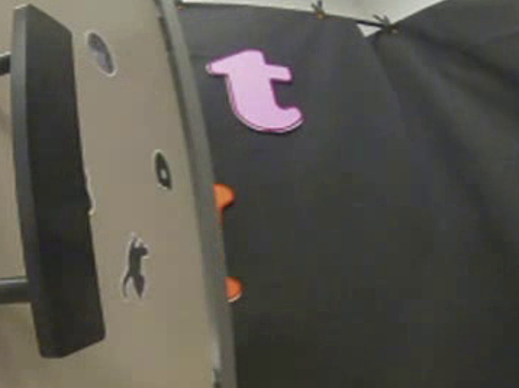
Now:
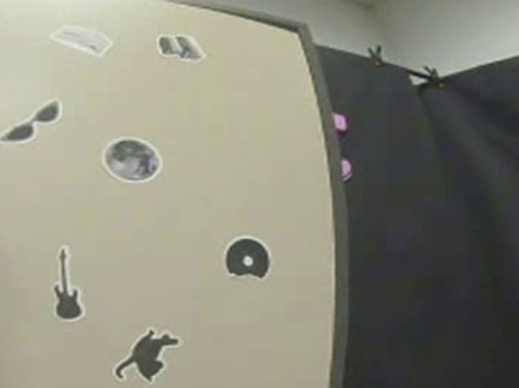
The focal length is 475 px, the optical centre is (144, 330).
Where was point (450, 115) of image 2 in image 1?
[407, 58]
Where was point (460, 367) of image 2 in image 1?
[455, 306]
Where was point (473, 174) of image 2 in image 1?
[444, 109]
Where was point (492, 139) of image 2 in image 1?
[458, 73]
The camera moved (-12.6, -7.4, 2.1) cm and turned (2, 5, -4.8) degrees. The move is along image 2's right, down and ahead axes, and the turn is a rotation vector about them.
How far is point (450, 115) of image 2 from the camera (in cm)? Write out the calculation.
Same point in image 1: (407, 58)
Lens distortion: too large to triangulate
Depth by eye ≈ 93.3 cm
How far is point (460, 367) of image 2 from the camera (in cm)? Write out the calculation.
Same point in image 1: (455, 306)
Lens distortion: too large to triangulate
Depth by eye ≈ 95.9 cm
